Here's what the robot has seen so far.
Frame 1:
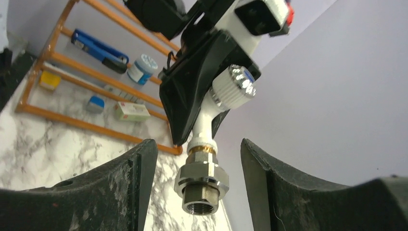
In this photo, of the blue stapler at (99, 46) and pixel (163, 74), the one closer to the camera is pixel (163, 74).
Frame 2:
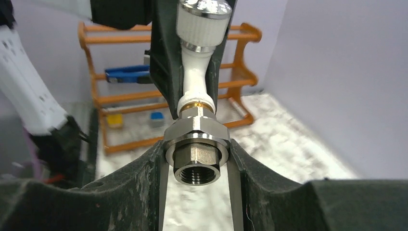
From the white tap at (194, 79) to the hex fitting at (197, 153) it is 2.8 inches.
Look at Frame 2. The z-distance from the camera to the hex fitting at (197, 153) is 4.4 inches.
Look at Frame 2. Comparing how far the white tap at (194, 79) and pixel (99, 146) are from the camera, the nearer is the white tap at (194, 79).
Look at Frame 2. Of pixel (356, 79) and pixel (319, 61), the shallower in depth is pixel (356, 79).
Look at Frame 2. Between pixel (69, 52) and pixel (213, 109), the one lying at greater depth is pixel (69, 52).
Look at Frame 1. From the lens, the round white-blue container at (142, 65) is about 23.4 inches away.
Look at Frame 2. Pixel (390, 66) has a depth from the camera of 20.4 inches.
